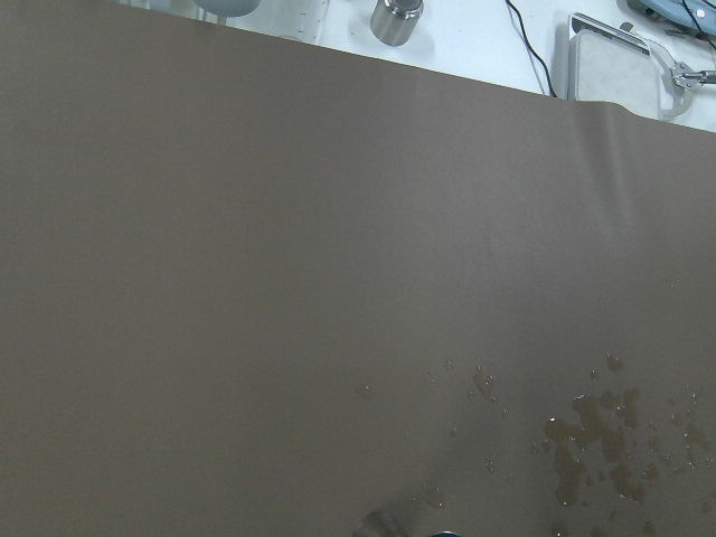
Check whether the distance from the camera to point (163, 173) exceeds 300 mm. Yes
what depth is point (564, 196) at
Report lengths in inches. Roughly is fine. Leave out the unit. 22
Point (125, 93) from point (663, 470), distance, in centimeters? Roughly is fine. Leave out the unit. 59
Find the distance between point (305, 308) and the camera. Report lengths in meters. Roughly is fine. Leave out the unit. 0.43
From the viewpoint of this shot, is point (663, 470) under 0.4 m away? No
